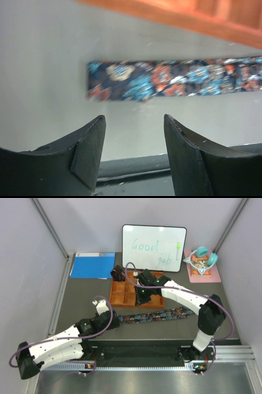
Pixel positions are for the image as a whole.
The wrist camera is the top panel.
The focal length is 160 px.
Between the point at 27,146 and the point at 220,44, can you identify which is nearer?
the point at 27,146

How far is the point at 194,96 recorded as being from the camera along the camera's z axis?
270 millimetres

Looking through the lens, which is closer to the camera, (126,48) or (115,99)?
(115,99)

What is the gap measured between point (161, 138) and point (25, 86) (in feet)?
0.673

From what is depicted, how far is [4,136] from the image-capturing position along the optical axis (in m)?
0.189

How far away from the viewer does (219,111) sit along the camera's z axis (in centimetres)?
29.3

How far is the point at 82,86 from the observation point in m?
0.211

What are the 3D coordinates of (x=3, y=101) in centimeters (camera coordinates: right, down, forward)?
(-15.1, 0.4, 18.4)

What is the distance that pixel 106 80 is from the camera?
0.593 feet

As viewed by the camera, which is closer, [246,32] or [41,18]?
[41,18]

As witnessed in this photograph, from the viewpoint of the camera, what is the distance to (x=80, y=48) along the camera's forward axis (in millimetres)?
204

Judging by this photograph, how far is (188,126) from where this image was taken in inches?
10.84

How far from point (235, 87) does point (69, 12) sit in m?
0.286

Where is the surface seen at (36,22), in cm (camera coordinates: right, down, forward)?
(-11.3, -8.9, 18.5)

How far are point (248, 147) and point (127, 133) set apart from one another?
0.270 metres

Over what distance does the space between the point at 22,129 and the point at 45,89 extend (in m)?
0.057

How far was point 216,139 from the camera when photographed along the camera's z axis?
0.300 meters
